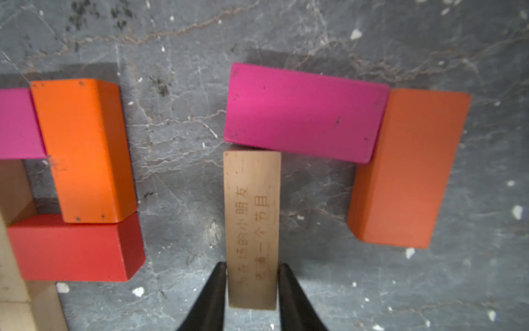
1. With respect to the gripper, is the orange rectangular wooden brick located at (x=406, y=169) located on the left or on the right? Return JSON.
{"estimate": "right"}
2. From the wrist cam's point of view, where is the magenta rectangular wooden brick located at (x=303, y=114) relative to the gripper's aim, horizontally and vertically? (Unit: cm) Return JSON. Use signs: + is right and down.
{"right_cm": 1.9, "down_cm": -7.2}
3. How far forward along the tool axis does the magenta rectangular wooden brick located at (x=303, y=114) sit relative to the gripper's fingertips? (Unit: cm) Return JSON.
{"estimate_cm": 1.2}
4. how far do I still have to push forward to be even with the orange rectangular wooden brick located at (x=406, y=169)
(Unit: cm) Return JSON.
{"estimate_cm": 0.6}
